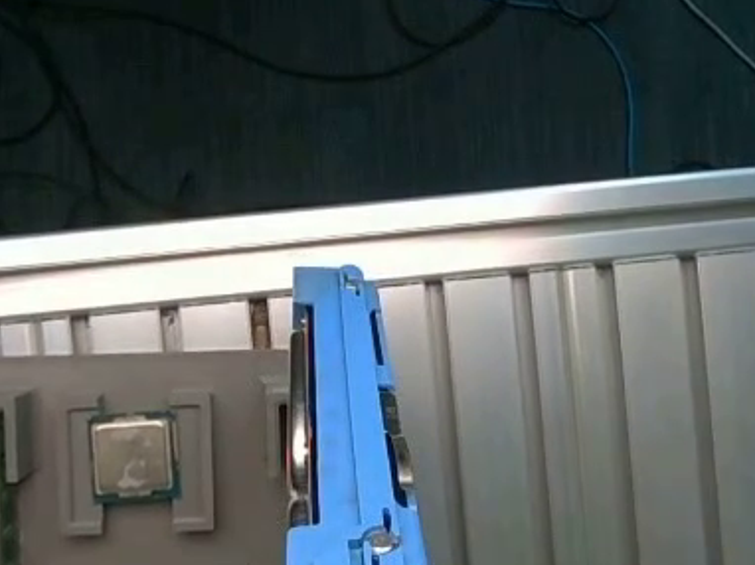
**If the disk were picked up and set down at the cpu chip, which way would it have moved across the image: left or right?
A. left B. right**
A.

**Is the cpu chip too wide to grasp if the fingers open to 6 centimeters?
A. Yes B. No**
B.

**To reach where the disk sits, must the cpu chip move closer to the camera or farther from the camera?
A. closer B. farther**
A.

